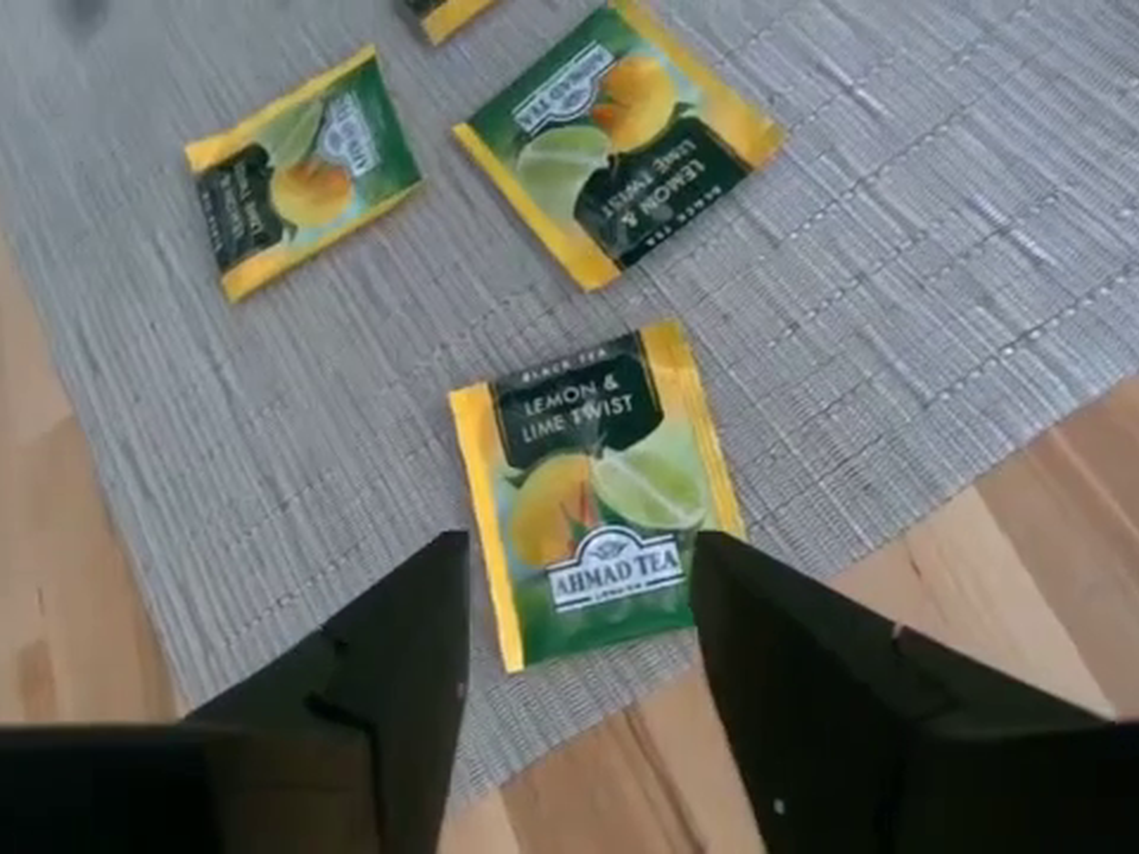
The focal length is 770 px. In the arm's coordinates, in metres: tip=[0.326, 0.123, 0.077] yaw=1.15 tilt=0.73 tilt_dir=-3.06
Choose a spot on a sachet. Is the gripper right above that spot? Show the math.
Sachet: pixel (596, 494)
Going straight down, the gripper lands at: (699, 588)
Error right in the picture ≈ -0.024 m
Error up in the picture ≈ 0.023 m
Picture right, in the arm's axes = (cos(yaw), sin(yaw)) = (cos(1.15), sin(1.15)) = (0.408, 0.913)
Picture up, in the arm's axes = (-sin(yaw), cos(yaw)) = (-0.913, 0.408)
Move = error right × picture right + error up × picture up = -0.024 × (0.408, 0.913) + 0.023 × (-0.913, 0.408) = (-0.031, -0.013) m
Goal = tip + move = (0.326, 0.123) + (-0.031, -0.013) = (0.295, 0.110) m
Length of the move = √((-0.031)² + (-0.013)²) = 0.034 m
Lined up (within 0.02 m)? 0.034 ≥ 0.02, so no
